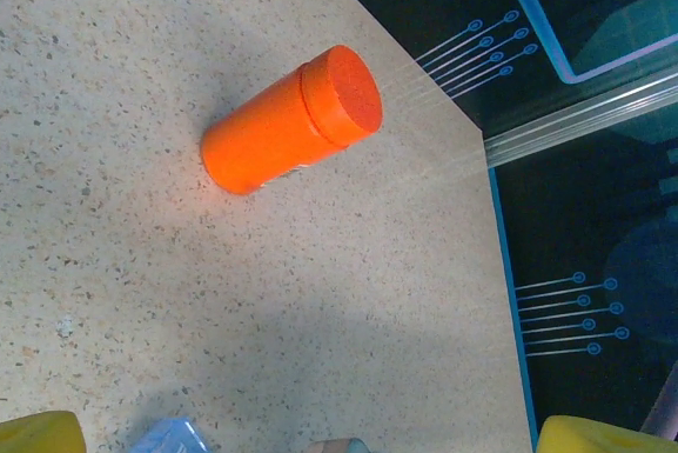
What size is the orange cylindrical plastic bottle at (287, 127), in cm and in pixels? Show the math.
Physical size ~ 11.7 cm
Endpoints: (209, 174), (372, 78)
Size in the image = sqrt((372 - 209)**2 + (174 - 78)**2) = 189 px
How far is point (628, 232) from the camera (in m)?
0.670
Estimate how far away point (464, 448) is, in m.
0.486
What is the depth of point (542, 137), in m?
0.761
